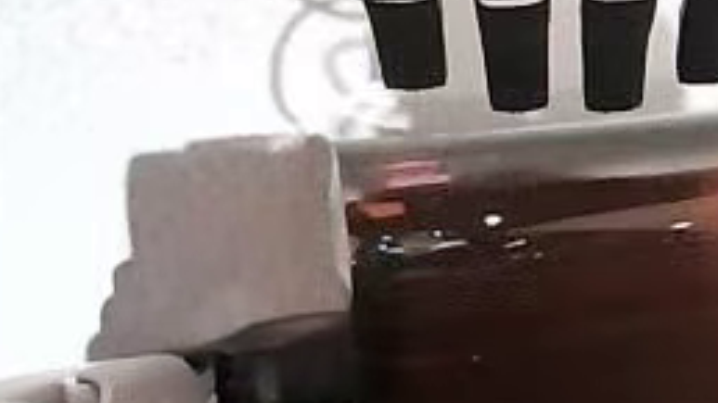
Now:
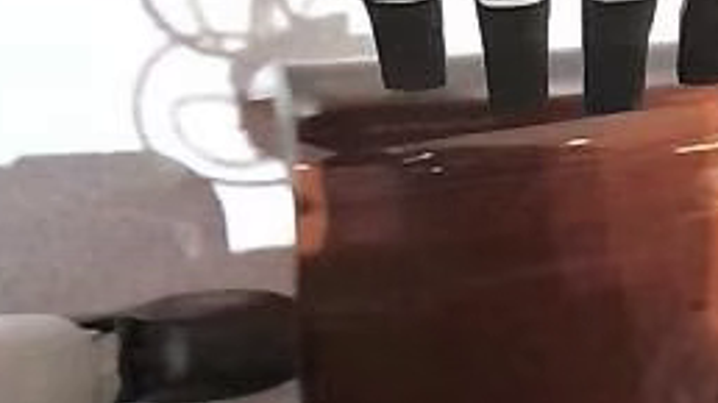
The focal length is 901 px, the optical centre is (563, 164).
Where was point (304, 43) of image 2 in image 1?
hidden
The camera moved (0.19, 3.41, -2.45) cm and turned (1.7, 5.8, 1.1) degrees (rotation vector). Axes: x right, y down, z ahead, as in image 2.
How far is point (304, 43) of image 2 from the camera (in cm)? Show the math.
Match in image 1: hidden, so can't triangulate
Depth ≈ 55.2 cm
